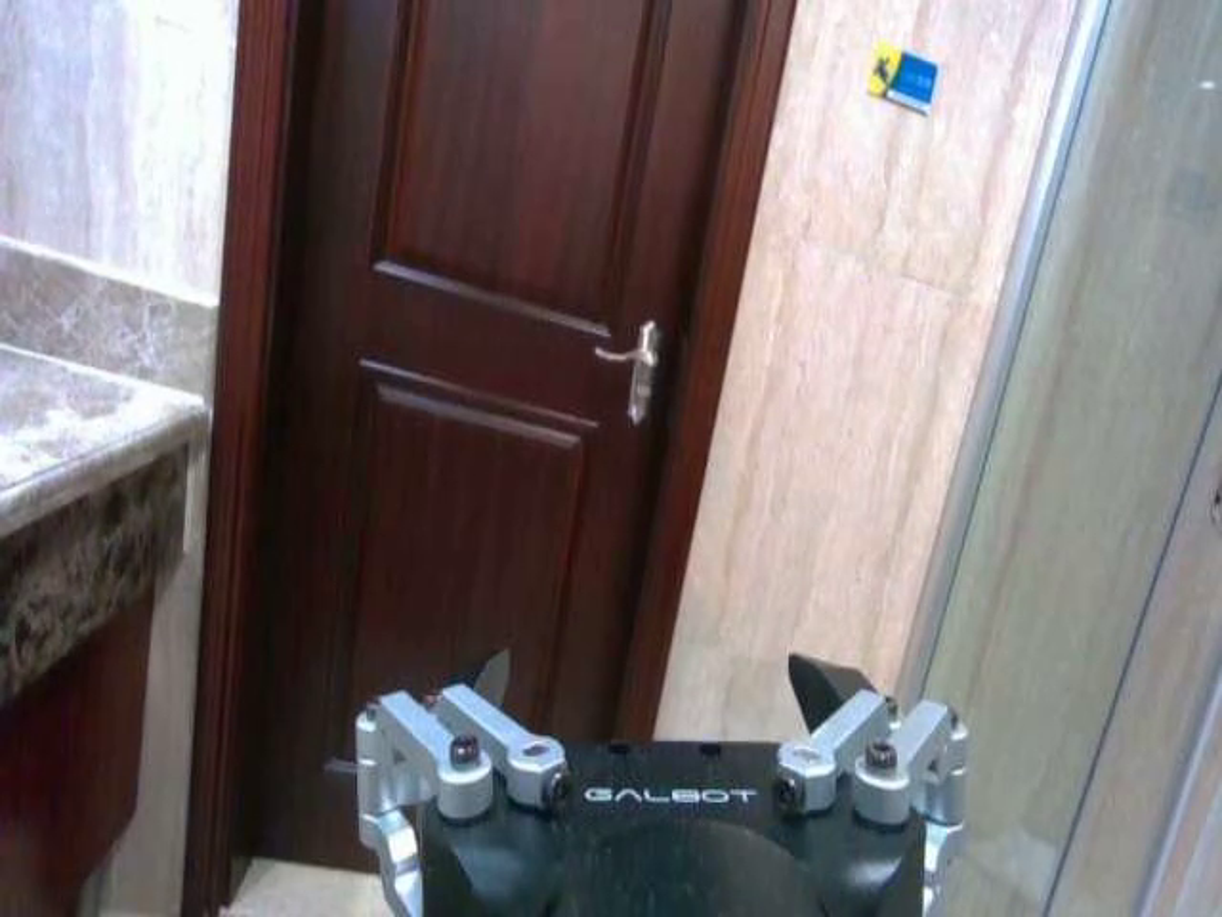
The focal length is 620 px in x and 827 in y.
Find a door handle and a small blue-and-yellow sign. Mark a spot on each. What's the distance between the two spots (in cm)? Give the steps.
Door handle: pixel (642, 358), depth ≈ 121.8 cm
Small blue-and-yellow sign: pixel (902, 77), depth ≈ 111.3 cm
Offset across the image ≈ 59.1 cm
Depth offset = 121.8 − 111.3 = 10.5 cm
Distance = √(offset across the image² + depth offset²) = √(59.1² + 10.5²) = 60.0 cm
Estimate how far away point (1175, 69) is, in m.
0.99
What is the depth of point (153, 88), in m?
0.97
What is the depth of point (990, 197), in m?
1.17
